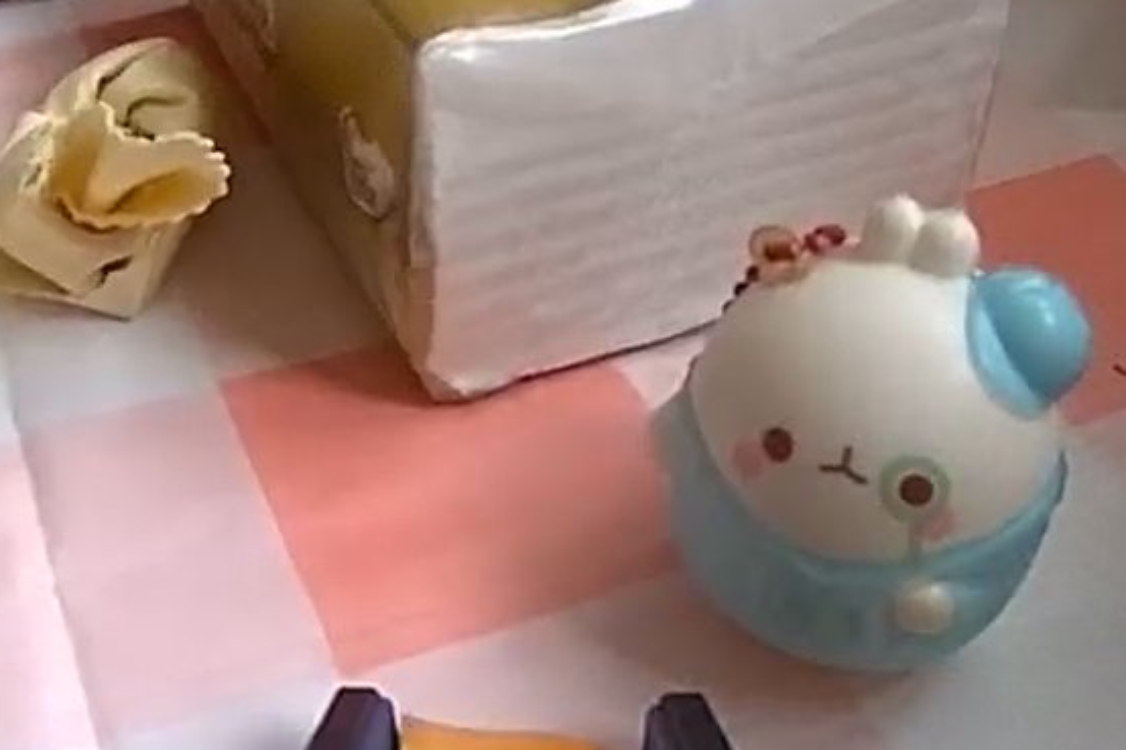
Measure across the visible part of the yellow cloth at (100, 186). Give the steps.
Physical size ≈ 4.7 cm
Endpoints: (24, 296), (194, 53)
Size in the image = √((194 - 24)² + (296 - 53)²) = 297 px
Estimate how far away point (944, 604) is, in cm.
15.8
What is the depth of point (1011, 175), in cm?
26.2
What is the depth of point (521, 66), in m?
0.183
